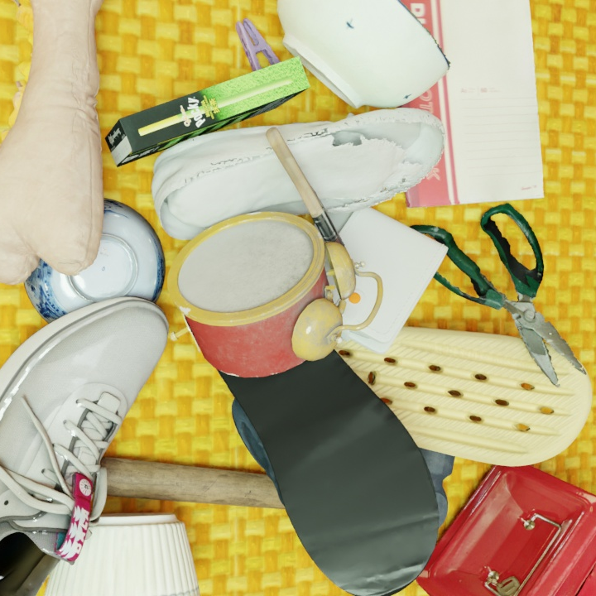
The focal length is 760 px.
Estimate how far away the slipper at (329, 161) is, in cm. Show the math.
Opposite edges: (152, 193), (443, 152)
Physical span across the view ≈ 23.9 cm
Span in pixels = √((443 − 152)² + (193 − 152)²) = 294 px
Distance = focal length × physical span / span in pixels = 760 × 23.9 / 294 = 61.8 cm
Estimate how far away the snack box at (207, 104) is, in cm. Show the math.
Opposite edges: (107, 145), (306, 74)
Physical span across the view ≈ 16.5 cm
Span in pixels = √((306 − 107)² + (145 − 74)²) = 211 px
Distance = focal length × physical span / span in pixels = 760 × 16.5 / 211 = 59.4 cm
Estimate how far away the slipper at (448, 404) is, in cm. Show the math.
Opposite edges: (338, 353), (591, 395)
Physical span across the view ≈ 23.0 cm
Span in pixels = √((591 − 338)² + (395 − 353)²) = 256 px
Distance = focal length × physical span / span in pixels = 760 × 23.0 / 256 = 68.3 cm
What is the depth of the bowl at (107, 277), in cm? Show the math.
Opposite edges: (47, 322), (150, 224)
Physical span across the view ≈ 11.0 cm
Span in pixels = √((150 − 47)² + (322 − 224)²) = 142 px
Distance = focal length × physical span / span in pixels = 760 × 11.0 / 142 = 58.9 cm
